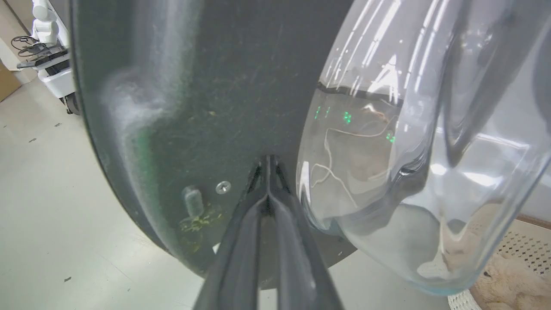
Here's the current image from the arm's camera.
[request] I need to know: is pixel x=366, y=287 over 800 millimeters from the camera?
[reply] No
[request] I need to know: is pixel x=356, y=287 over 290 millimeters from the camera?
[reply] Yes
[request] I need to know: is pixel x=363, y=286 over 690 millimeters from the camera?
[reply] No
[request] I need to know: is pixel x=350, y=288 over 400 millimeters from the camera?
[reply] Yes
[request] I need to know: is pixel x=496, y=291 over 700 millimeters from the camera?
[reply] No
[request] Pixel x=350, y=288 and pixel x=363, y=286: distance? Roughly is fine.
[reply] 31 millimeters
